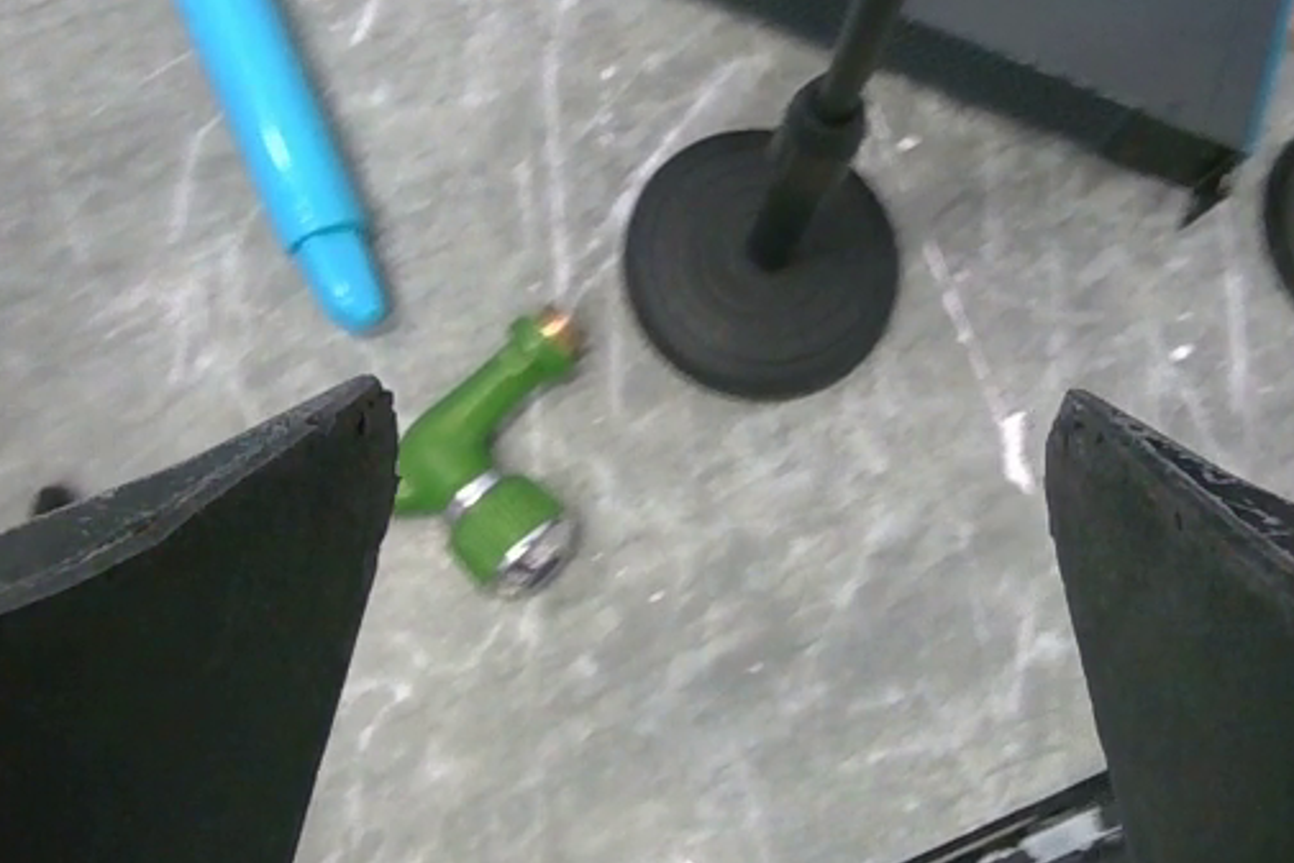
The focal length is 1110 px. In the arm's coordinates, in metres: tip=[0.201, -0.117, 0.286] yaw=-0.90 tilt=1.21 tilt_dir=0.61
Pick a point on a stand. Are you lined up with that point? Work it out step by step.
Stand: at (767, 262)
Where the gripper would land if it went straight down: (629, 556)
Offset right in the image ≈ 0.045 m
Offset up in the image ≈ 0.107 m
Image right, in the arm's axes = (cos(yaw), sin(yaw)) = (cos(-0.90), sin(-0.90)) = (0.622, -0.783)
Image up, in the arm's axes = (-sin(yaw), cos(yaw)) = (0.783, 0.622)
Move = offset right × image right + offset up × image up = 0.045 × (0.622, -0.783) + 0.107 × (0.783, 0.622) = (0.112, 0.031) m
Target = tip + move = (0.201, -0.117) + (0.112, 0.031) = (0.313, -0.086) m
Distance to move = √(0.112² + 0.031²) = 0.116 m
Lined up (within 0.02 m)? 0.116 ≥ 0.02, so no
